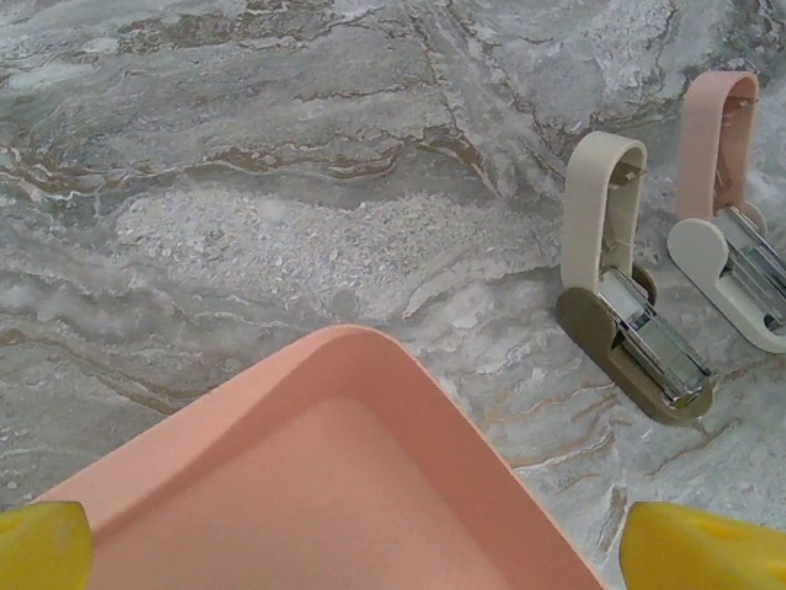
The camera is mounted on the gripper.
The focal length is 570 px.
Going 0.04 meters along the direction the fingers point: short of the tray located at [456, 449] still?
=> yes
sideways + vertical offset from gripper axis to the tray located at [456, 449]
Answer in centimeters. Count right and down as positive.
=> [3.1, 3.7]
